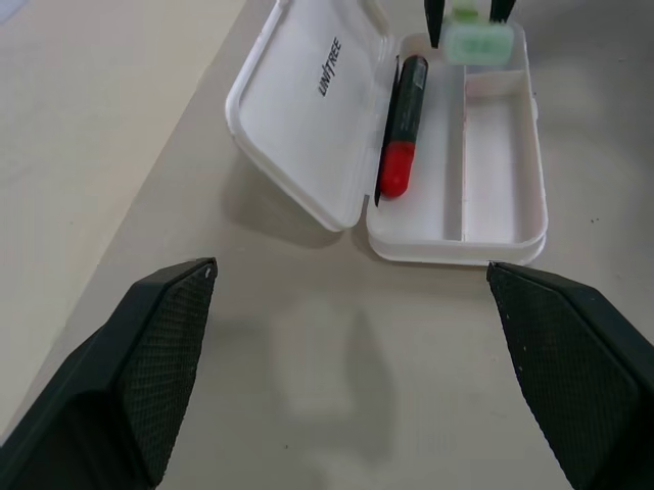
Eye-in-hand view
**Question:** What distance is the surface at (x=385, y=66) from the camera at?
Options: 92.9 cm | 51.2 cm | 168.4 cm | 28.2 cm
**Answer:** 28.2 cm

**Question:** What distance is the red marker at pixel (x=401, y=129) from the camera at?
Options: 9.1 cm | 24.0 cm | 14.8 cm | 38.9 cm
**Answer:** 24.0 cm

**Question:** What distance is the surface at (x=543, y=302) from the camera at?
Options: 4.1 cm | 15.2 cm | 7.9 cm
**Answer:** 7.9 cm

**Question:** What distance is the surface at (x=344, y=219) from the camera at?
Options: 148.6 cm | 38.1 cm | 75.2 cm | 19.3 cm
**Answer:** 19.3 cm

**Question:** What distance is the surface at (x=325, y=197) from the camera at?
Options: 28.0 cm | 18.8 cm
**Answer:** 18.8 cm

**Question:** What distance is the surface at (x=312, y=77) from the camera at?
Options: 11.4 cm | 21.3 cm
**Answer:** 21.3 cm

**Question:** How distant is the surface at (x=344, y=219) from the red marker at pixel (x=401, y=129)?
Options: 12.8 cm | 8.3 cm | 5.3 cm
**Answer:** 8.3 cm

